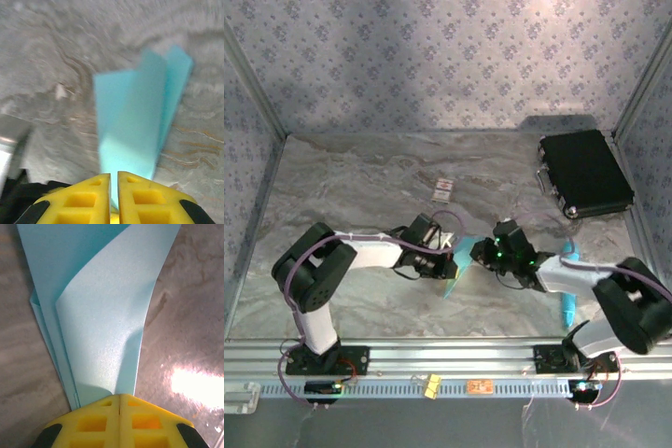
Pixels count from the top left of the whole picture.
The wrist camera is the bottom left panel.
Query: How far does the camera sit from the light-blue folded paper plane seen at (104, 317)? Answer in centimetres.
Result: about 7.6 centimetres
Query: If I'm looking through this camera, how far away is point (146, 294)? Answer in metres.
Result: about 0.092 metres
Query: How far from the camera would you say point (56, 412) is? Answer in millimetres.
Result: about 74 millimetres
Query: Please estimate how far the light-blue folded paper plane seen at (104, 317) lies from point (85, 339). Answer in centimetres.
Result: about 1.3 centimetres
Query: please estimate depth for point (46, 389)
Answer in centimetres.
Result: about 6.9 centimetres
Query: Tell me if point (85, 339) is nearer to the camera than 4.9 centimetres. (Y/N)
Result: N
